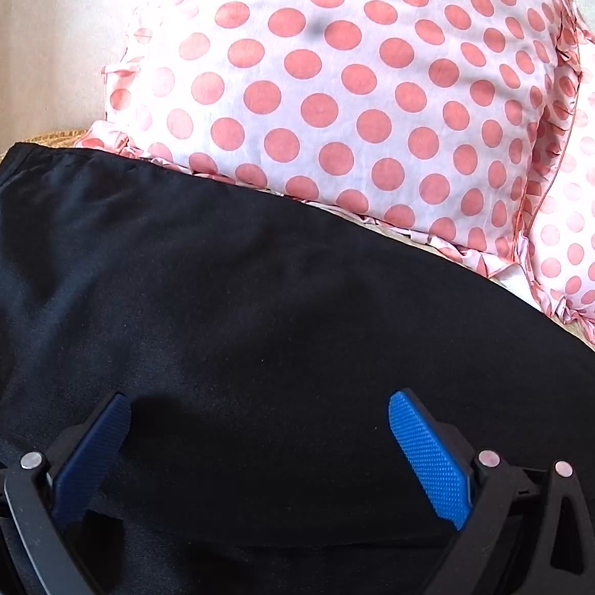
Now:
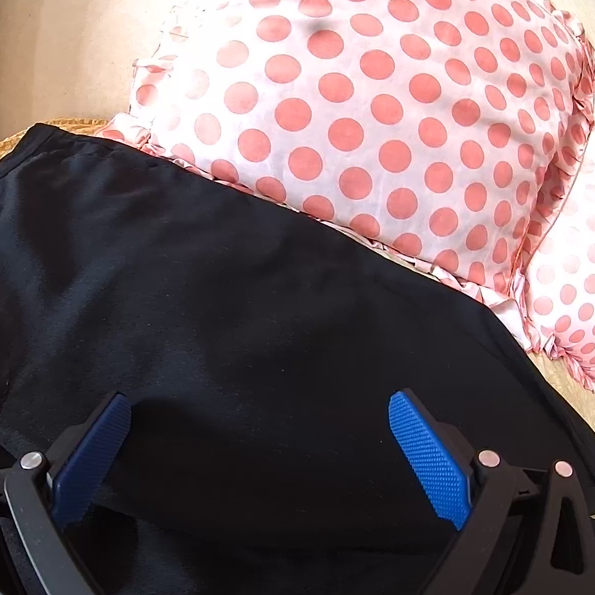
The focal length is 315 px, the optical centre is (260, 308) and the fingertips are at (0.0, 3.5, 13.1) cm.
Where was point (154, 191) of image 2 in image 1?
[132, 193]
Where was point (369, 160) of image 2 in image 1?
[347, 134]
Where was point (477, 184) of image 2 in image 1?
[465, 146]
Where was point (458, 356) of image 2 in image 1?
[462, 328]
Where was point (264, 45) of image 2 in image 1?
[224, 32]
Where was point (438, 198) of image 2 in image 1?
[426, 165]
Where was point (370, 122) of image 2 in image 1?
[343, 94]
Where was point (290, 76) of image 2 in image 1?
[255, 59]
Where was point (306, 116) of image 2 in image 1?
[276, 97]
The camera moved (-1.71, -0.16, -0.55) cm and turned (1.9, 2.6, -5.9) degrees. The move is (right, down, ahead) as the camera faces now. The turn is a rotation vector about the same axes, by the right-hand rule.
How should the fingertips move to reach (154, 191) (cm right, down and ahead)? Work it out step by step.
Match in image 1: (132, 193)
Lens distortion: too large to triangulate
Depth by eye ≈ 21.3 cm
Right of the camera ≈ -7.9 cm
Down from the camera ≈ -8.7 cm
Offset = (right, down, depth) − fingertips = (-7.9, -8.7, 21.3) − (0.0, 3.5, 13.1) = (-7.9, -12.2, 8.2) cm
Between the fingers? no
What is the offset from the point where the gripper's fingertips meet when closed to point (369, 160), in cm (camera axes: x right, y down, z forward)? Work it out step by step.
Match in image 1: (347, 134)
Lens distortion: large, but it mostly cancels out here
Without the rotation = (347, 134) rotated by (-1.9, -2.6, 5.9) degrees = (347, 158)
Shift in x = 347 − 369 = -22 px
Pixels from centre = 347 − 260 = 87 px
Depth = (focal length × move right − pixels from centre × move ahead) ÷ shift = (315 × (-1.71) − 87 × (-0.55)) ÷ (-22) = (-538.65 − (-47.85)) ÷ (-22) = -490.8 ÷ (-22) = 22.3 cm
Right of the camera ≈ 8.8 cm
Down from the camera ≈ -11.9 cm
Offset = (right, down, depth) − fingertips = (8.8, -11.9, 22.3) − (0.0, 3.5, 13.1) = (8.8, -15.4, 9.2) cm
Between the fingers? no
